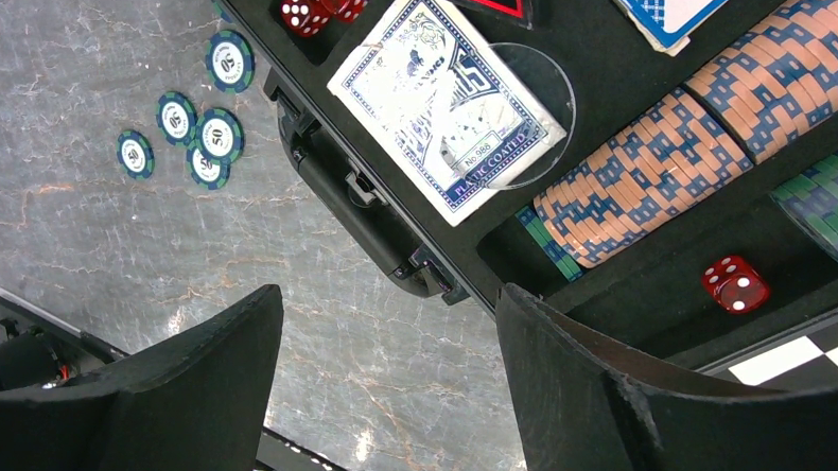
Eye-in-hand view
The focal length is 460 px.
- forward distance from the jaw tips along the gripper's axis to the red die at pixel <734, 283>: 0.02 m.
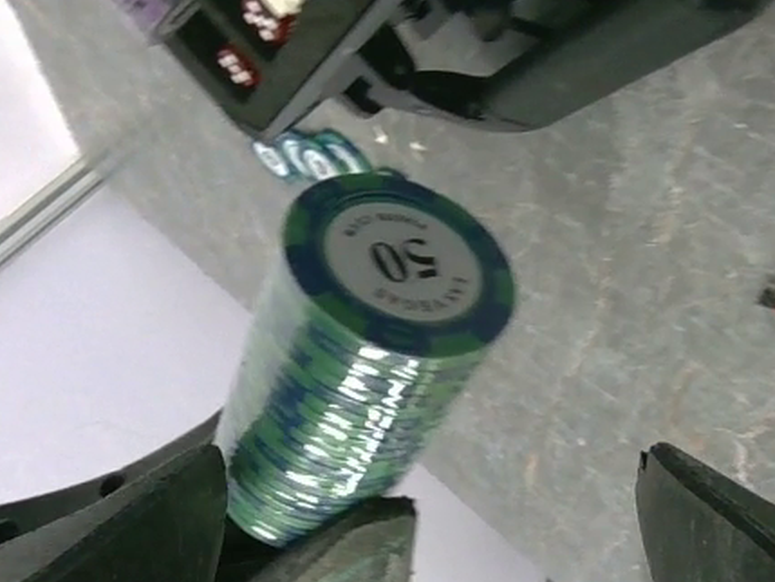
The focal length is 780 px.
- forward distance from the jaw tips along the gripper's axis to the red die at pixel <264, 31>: 0.18 m.
